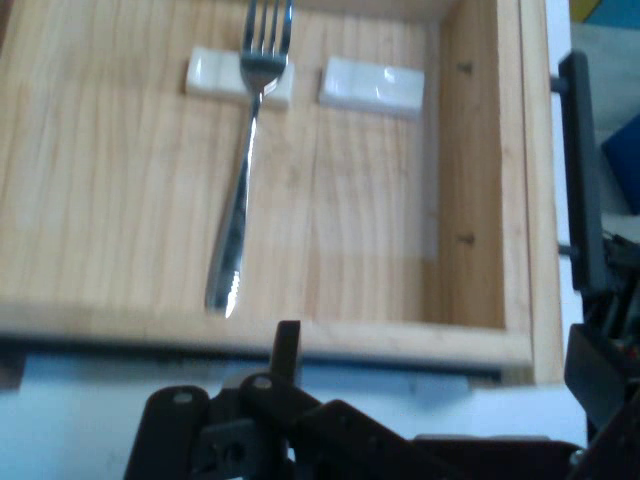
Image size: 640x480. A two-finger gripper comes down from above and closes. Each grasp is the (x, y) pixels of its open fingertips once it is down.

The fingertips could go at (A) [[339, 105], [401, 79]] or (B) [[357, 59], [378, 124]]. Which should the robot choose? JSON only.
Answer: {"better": "B", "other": "too_narrow"}

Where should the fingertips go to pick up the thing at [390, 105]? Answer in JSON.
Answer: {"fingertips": [[366, 124], [374, 61]]}

